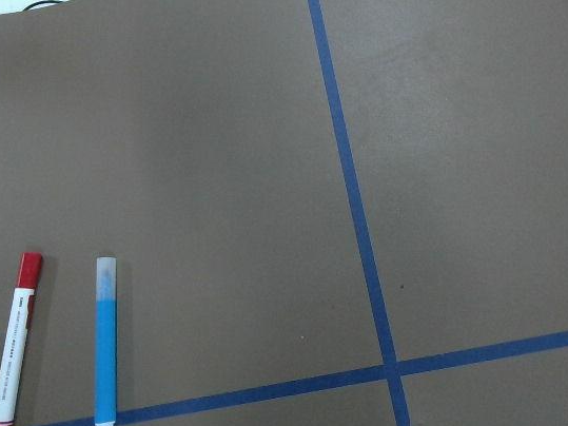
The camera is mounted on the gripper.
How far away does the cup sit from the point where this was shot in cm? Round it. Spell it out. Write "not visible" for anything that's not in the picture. not visible
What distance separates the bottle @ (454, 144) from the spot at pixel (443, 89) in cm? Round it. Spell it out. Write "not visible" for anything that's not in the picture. not visible
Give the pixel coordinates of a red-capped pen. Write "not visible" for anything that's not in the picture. (14, 354)
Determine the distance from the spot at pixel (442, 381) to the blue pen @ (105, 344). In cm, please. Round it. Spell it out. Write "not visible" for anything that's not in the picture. twenty-six centimetres
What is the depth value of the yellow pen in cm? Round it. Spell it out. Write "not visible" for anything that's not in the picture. not visible
